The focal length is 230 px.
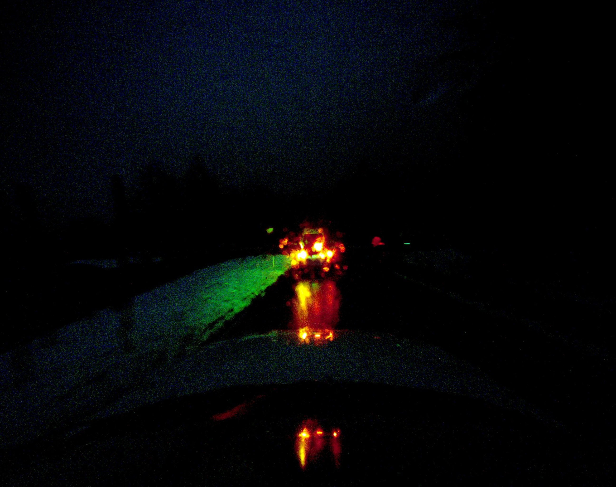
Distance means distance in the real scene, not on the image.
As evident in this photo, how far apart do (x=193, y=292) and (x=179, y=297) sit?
416 millimetres

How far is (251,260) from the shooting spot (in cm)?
1570

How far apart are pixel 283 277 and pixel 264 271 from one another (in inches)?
43.3

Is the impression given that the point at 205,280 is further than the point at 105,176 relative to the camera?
Yes

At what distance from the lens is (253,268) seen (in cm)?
1137

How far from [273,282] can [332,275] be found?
9.94ft

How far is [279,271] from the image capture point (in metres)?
11.1

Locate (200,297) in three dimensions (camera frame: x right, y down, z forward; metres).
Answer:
(-2.72, 1.33, 5.63)

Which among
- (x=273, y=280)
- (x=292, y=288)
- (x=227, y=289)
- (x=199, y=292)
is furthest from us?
(x=273, y=280)

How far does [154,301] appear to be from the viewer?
17.4ft

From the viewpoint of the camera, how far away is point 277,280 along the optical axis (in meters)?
9.18

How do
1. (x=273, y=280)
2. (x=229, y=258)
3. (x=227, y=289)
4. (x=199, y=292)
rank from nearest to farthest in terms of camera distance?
(x=199, y=292)
(x=227, y=289)
(x=273, y=280)
(x=229, y=258)

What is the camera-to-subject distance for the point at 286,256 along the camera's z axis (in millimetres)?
19613

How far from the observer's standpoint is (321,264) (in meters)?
11.0

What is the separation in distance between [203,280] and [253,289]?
7.39ft

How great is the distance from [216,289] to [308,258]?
530 cm

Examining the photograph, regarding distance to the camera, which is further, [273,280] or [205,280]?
[273,280]

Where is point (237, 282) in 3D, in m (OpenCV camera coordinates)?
(-2.55, 1.35, 7.84)

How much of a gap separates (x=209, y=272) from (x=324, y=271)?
17.1ft

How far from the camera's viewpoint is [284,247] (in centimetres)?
2368

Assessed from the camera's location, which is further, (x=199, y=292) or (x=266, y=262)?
(x=266, y=262)

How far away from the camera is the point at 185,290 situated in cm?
628

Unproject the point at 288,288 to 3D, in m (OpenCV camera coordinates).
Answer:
(-0.77, 1.49, 7.59)
